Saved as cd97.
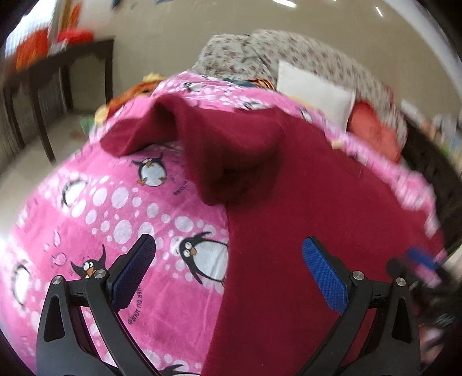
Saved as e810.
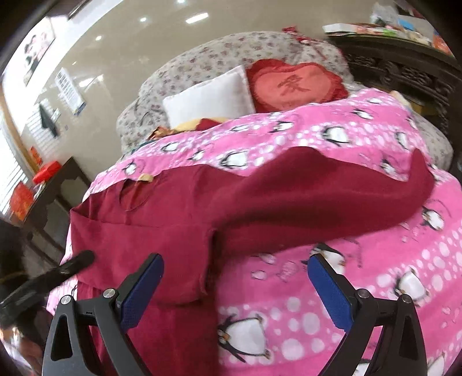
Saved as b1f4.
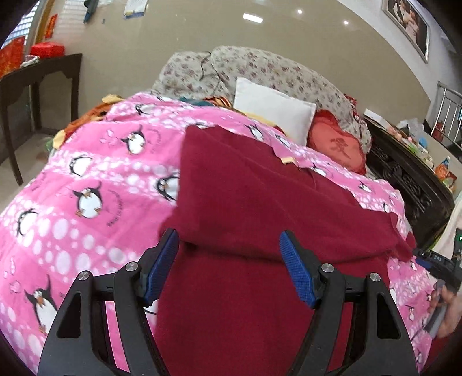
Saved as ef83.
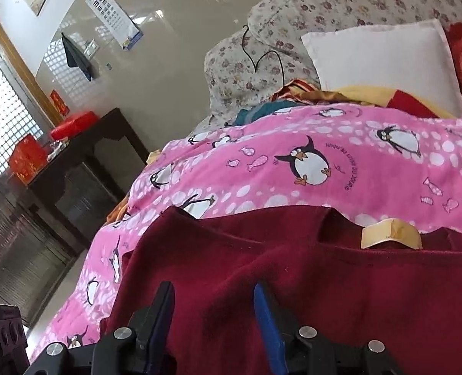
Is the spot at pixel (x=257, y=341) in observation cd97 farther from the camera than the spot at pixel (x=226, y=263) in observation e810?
no
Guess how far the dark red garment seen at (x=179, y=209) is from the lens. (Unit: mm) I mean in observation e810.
243 mm
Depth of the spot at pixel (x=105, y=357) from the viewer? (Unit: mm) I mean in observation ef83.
51 mm
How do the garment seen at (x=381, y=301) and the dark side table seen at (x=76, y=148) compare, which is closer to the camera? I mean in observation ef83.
the garment
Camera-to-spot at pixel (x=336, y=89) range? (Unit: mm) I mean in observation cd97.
634 mm
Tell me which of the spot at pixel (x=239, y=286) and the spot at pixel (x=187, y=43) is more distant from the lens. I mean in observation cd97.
the spot at pixel (x=187, y=43)
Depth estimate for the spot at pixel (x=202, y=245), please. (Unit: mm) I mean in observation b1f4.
171 mm
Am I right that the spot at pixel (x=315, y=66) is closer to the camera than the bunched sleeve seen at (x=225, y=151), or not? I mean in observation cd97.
no
